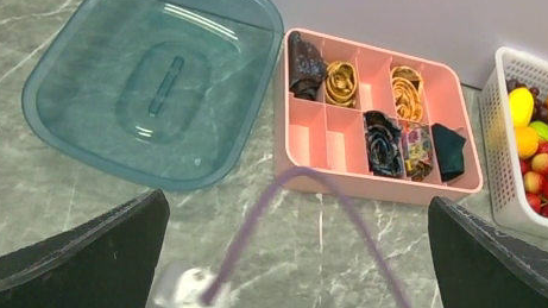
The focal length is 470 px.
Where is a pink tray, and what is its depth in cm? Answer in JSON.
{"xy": [320, 134], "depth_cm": 67.4}
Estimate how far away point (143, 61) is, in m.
0.663
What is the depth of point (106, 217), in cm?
11.8
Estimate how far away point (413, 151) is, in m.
0.667
